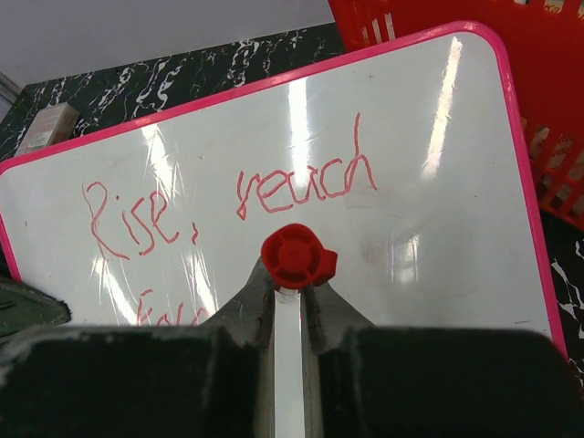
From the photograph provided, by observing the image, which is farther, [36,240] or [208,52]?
[208,52]

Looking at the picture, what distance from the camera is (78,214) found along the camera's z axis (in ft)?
0.81

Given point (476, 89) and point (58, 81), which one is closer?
point (476, 89)

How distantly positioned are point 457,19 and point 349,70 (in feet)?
0.26

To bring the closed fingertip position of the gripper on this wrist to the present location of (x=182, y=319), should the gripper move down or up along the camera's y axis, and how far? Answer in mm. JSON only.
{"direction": "down", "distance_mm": 46}

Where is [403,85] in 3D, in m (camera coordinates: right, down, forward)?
(0.062, -0.079, 0.204)

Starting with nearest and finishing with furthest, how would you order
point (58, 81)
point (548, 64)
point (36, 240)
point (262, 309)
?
point (262, 309) < point (548, 64) < point (36, 240) < point (58, 81)

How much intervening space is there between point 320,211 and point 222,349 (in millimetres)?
185

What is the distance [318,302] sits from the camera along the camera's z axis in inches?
3.76

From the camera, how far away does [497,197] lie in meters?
0.20

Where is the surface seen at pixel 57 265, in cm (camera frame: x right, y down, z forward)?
(-16.9, 3.0, 25.2)

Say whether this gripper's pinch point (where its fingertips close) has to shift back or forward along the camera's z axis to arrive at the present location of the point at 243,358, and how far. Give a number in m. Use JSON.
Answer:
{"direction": "back", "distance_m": 0.107}

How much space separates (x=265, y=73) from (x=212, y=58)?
119 millimetres

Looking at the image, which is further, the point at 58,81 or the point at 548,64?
the point at 58,81

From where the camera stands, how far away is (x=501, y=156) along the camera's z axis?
0.20 m

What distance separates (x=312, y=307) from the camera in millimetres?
93

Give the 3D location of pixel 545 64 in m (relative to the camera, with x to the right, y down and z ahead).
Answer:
(0.140, -0.089, 0.199)

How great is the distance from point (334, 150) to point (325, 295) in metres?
0.13

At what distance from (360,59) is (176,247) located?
16.5 centimetres

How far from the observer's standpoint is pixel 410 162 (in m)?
0.21

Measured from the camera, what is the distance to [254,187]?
22.6 centimetres

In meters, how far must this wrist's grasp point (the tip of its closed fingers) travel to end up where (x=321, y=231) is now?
0.08

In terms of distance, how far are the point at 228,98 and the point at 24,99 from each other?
0.71 meters

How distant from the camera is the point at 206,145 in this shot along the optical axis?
0.23m

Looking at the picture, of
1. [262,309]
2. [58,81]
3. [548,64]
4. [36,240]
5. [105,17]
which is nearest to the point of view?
[262,309]

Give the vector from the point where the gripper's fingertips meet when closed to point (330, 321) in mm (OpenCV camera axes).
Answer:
(10, 3, -67)

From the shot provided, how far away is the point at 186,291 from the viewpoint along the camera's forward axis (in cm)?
23.9
